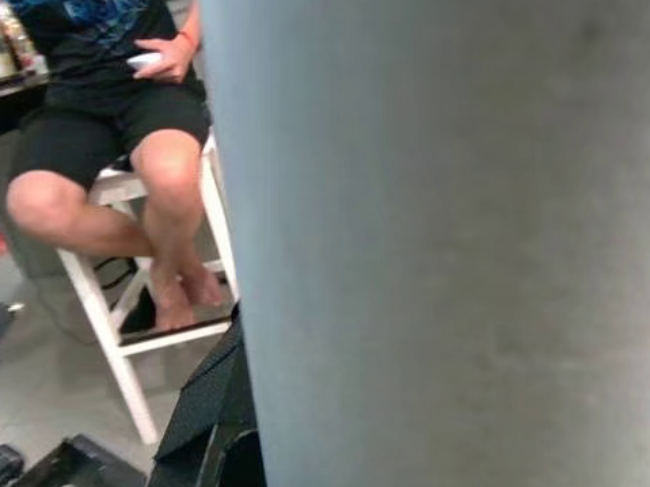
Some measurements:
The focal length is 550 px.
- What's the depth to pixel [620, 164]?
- 4 cm
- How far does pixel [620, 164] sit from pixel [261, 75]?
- 3 cm
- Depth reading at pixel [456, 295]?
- 5 cm
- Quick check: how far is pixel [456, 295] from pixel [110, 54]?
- 129 cm
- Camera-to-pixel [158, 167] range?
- 104 cm
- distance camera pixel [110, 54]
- 117 cm
